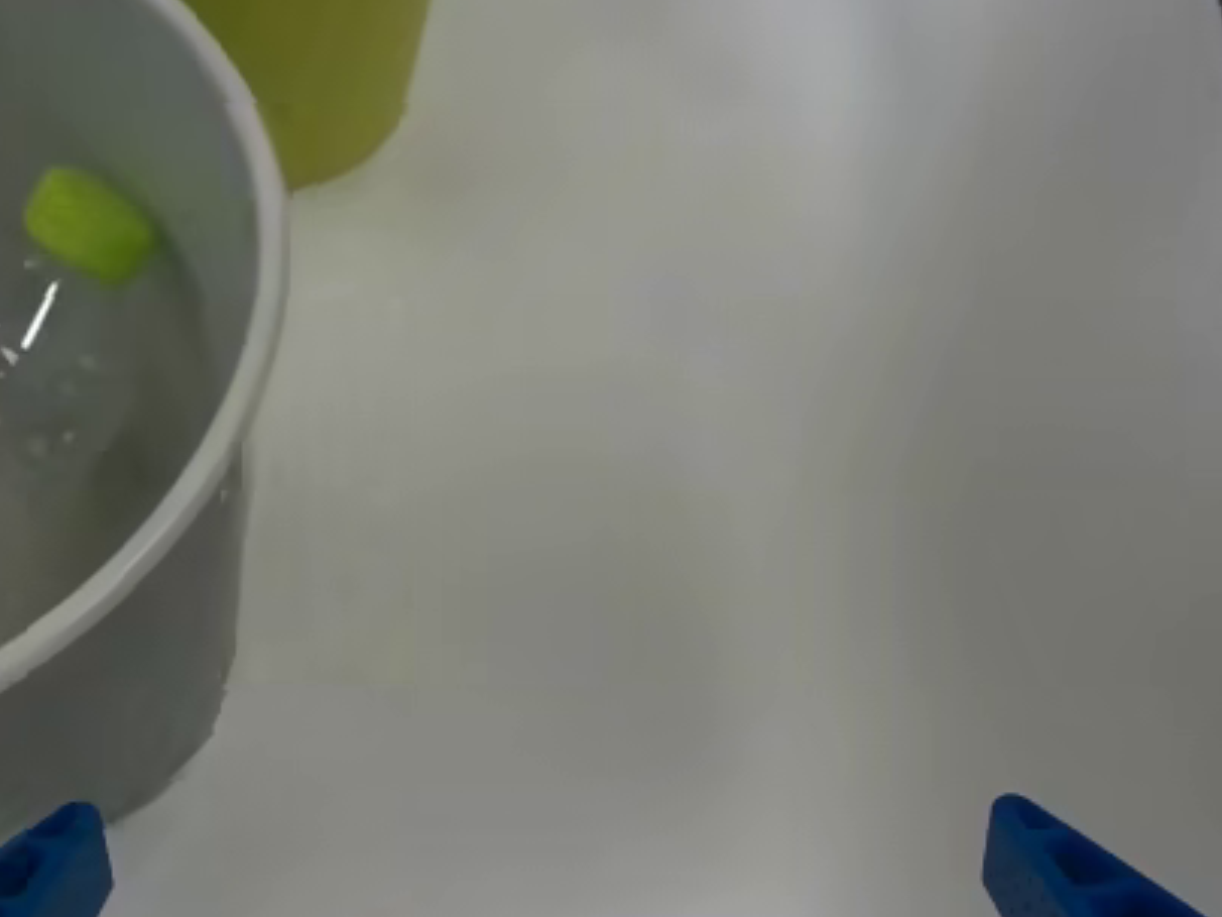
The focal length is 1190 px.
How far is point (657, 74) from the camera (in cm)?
59.6
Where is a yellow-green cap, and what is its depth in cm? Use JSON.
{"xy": [77, 219], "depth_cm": 30.1}
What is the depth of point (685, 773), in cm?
44.1
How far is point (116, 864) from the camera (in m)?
0.394
